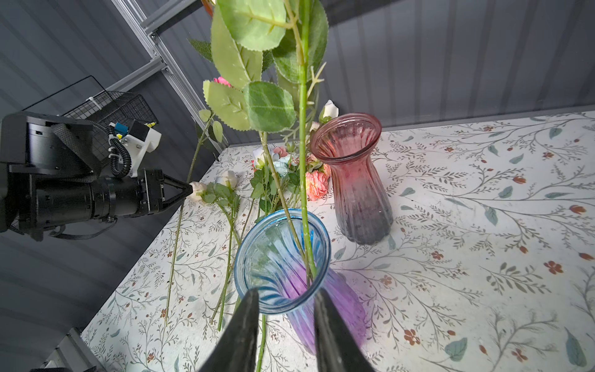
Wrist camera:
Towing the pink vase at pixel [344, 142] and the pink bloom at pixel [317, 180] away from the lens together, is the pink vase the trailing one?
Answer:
Yes
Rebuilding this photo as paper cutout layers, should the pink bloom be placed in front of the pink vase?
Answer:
No
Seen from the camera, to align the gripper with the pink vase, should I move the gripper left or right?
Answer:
Right
